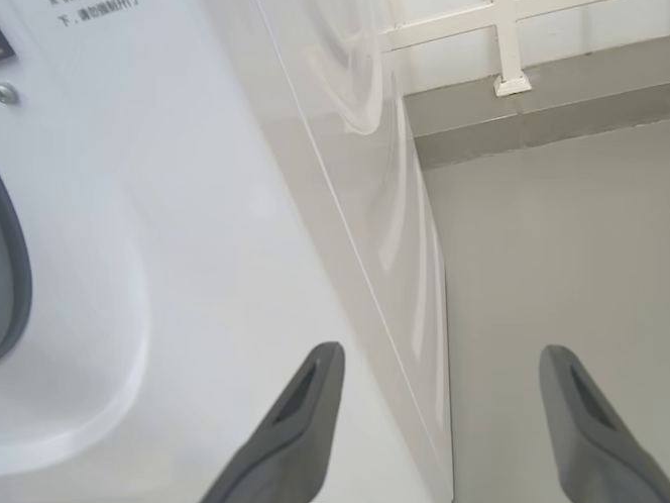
As the crow flies, point x=556, y=314 to the white railing @ x=509, y=15 is 56.8 cm.
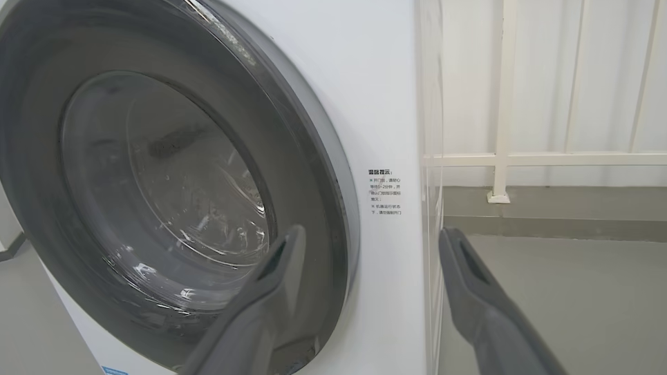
As the crow flies, the white railing @ x=507, y=70 to the door @ x=16, y=139 is 103.3 cm.
